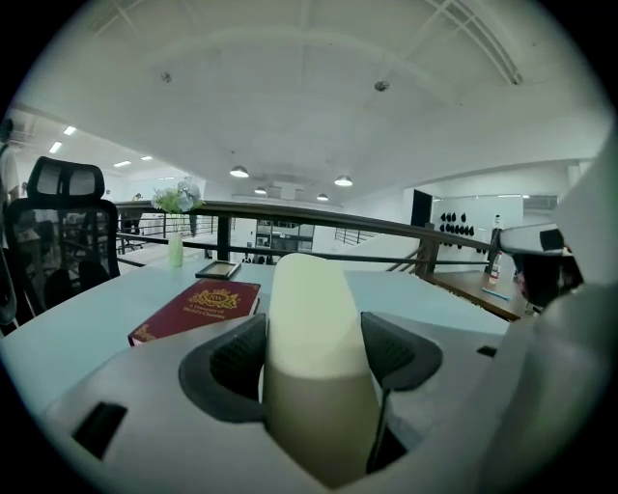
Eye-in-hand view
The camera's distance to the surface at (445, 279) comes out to 0.67m.
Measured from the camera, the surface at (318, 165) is 4.24m away.
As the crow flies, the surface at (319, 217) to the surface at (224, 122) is 3.66m.
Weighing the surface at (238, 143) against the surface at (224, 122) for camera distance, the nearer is the surface at (224, 122).
